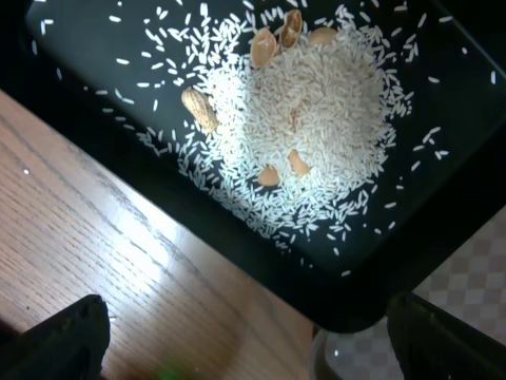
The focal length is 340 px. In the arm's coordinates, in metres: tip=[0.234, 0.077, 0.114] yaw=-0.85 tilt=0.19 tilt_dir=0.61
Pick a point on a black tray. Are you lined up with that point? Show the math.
Black tray: pixel (504, 136)
Where the gripper would land: (240, 193)
Offset right in the picture ≈ 0.154 m
Offset up in the picture ≈ 0.038 m
Picture right, in the arm's axes = (cos(yaw), sin(yaw)) = (cos(-0.85), sin(-0.85)) = (0.660, -0.751)
Picture up, in the arm's axes = (-sin(yaw), cos(yaw)) = (0.751, 0.660)
Move = offset right × picture right + offset up × picture up = 0.154 × (0.660, -0.751) + 0.038 × (0.751, 0.660) = (0.130, -0.091) m
Target = tip + move = (0.234, 0.077) + (0.130, -0.091) = (0.364, -0.014) m
Distance to move = √(0.130² + (-0.091)²) = 0.159 m
Lined up (within 0.02 m)? 0.159 ≥ 0.02, so no
